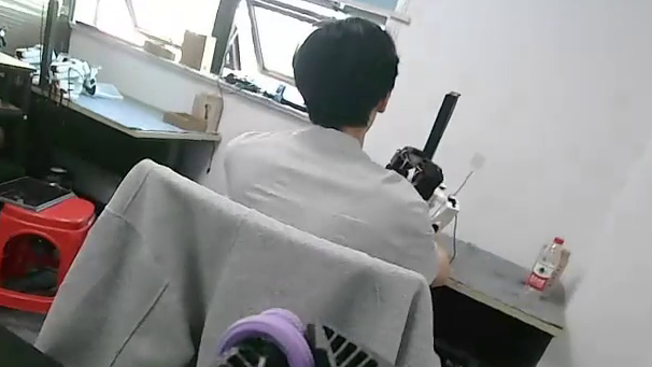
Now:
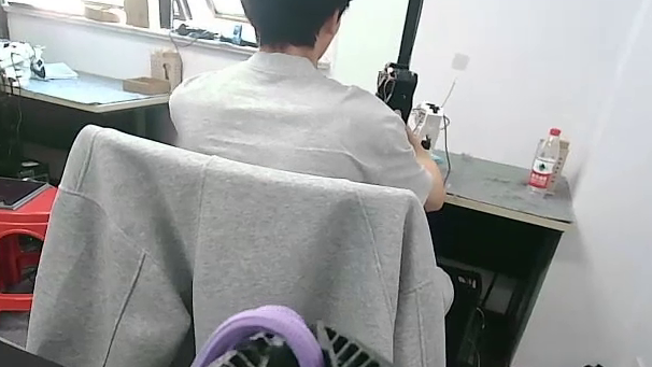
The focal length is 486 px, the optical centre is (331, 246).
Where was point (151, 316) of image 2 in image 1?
[159, 342]
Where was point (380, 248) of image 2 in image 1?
[385, 320]
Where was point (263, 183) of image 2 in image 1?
[291, 241]
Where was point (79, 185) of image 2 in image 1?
[124, 210]
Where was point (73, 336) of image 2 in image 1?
[82, 346]
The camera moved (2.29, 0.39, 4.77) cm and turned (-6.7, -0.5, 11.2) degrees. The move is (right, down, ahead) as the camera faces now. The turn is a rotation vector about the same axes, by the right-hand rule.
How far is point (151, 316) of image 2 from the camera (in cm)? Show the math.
Match in image 1: (159, 342)
Lens distortion: small
Without the rotation = (159, 342) rotated by (6.7, 0.5, -11.2) degrees = (183, 314)
Disparity in x = 183 - 151 = 32 px
Pixels from centre = 183 - 331 = -148 px
Depth = (focal length × move right - pixels from centre × move ahead) / disparity = (486 × 2.29 - (-148) × 4.77) / 32 = (1112.94 - (-705.96)) / 32 = 1818.9 / 32 = 56.8 cm
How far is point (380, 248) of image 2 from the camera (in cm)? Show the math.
Match in image 1: (385, 320)
Lens distortion: small
Without the rotation = (385, 320) rotated by (6.7, 0.5, -11.2) degrees = (396, 251)
Disparity in x = 396 - 380 = 16 px
Pixels from centre = 396 - 331 = 65 px
Depth = (focal length × move right - pixels from centre × move ahead) / disparity = (486 × 2.29 - 65 × 4.77) / 16 = (1112.94 - 310.05) / 16 = 802.89 / 16 = 50.2 cm
